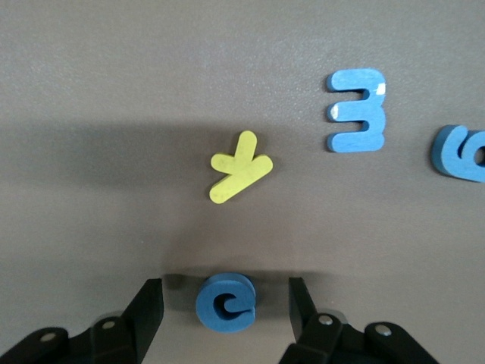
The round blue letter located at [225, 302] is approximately 3.1 centimeters in width.
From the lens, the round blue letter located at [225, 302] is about 15.0 centimeters away.
